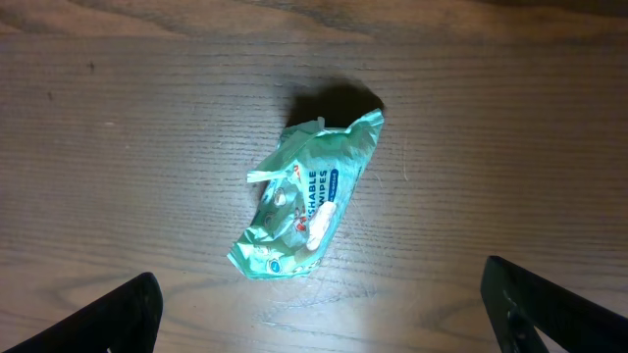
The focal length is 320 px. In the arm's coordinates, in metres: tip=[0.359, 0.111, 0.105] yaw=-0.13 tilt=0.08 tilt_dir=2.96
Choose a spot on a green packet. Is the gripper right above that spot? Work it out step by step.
Green packet: at (315, 166)
Spot straight below the gripper: (323, 187)
Error right in the image ≈ -0.004 m
Error up in the image ≈ 0.011 m
Image right, in the arm's axes = (cos(yaw), sin(yaw)) = (cos(-0.13), sin(-0.13)) = (0.992, -0.130)
Image up, in the arm's axes = (-sin(yaw), cos(yaw)) = (0.130, 0.992)
Move = error right * image right + error up * image up = -0.004 * (0.992, -0.130) + 0.011 * (0.130, 0.992) = (-0.003, 0.011) m
Goal = tip + move = (0.359, 0.111) + (-0.003, 0.011) = (0.356, 0.122) m
Distance to move = sqrt((-0.003)^2 + 0.011^2) = 0.011 m
Lined up (within 0.02 m)? 0.011 < 0.02, so yes
